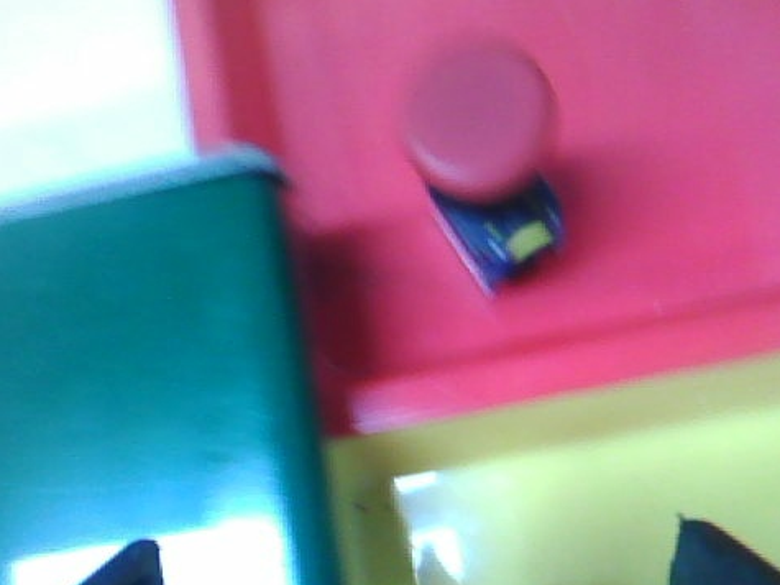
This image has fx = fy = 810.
How wide do my fingers need to spread to hold the red button (cm)?
3.4 centimetres.
How far apart, point to point, are the red tray seen at 743,170 and the red button seen at 480,112 (cm)?
11.4 centimetres.
Which would the camera see as farther away: the red button or the red tray?
The red tray.
